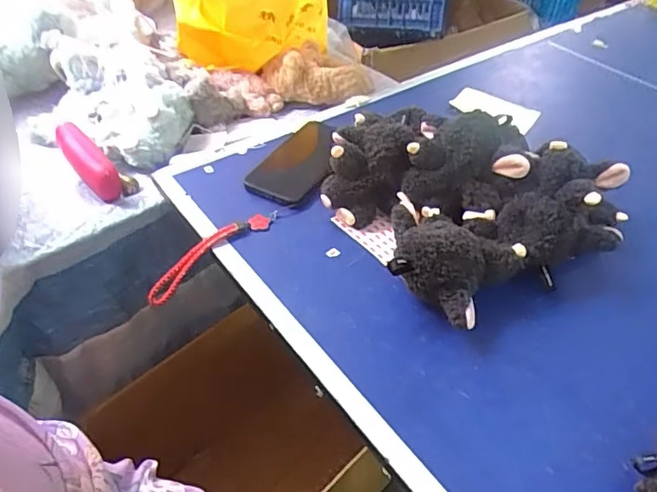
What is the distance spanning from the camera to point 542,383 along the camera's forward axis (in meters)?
0.43

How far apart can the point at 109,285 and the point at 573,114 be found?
73.3 centimetres

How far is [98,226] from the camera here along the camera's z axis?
1.914ft

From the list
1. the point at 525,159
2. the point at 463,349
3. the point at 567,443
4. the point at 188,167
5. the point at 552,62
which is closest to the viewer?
the point at 567,443

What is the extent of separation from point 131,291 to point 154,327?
0.08m

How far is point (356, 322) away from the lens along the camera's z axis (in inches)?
18.33

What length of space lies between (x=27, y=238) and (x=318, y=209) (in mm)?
326

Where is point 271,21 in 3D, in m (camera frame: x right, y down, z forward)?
(-0.083, -0.325, 0.728)

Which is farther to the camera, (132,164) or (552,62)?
(552,62)

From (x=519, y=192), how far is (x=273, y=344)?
526 mm

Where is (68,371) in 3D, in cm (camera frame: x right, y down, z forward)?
(-33.5, 16.1, 64.8)

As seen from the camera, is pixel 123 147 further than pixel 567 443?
Yes

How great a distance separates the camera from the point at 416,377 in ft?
1.41

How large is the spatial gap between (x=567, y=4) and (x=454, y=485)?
7.621 feet

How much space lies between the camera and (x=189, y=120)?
2.241 ft

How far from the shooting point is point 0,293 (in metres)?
0.55

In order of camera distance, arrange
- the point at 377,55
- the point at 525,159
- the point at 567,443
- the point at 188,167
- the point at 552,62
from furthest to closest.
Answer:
the point at 377,55, the point at 552,62, the point at 188,167, the point at 525,159, the point at 567,443

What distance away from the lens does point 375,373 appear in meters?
0.43

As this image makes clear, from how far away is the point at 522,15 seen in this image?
1.62 meters

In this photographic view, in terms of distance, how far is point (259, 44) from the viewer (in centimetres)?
70.7

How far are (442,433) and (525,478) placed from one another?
65 millimetres

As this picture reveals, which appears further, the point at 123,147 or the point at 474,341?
the point at 123,147

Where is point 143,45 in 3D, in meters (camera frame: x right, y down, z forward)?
(-0.253, -0.275, 0.690)
